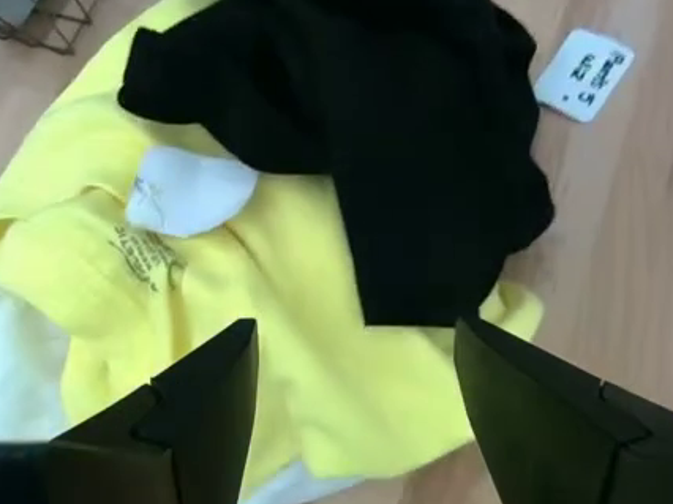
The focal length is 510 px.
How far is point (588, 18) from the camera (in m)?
0.277
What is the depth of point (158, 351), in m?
0.191
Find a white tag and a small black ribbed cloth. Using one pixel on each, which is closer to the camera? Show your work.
White tag: at (583, 73), depth ≈ 26.7 cm
Small black ribbed cloth: at (345, 71), depth ≈ 17.6 cm
Depths: 17.6 < 26.7
Answer: small black ribbed cloth
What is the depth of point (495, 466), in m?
0.089
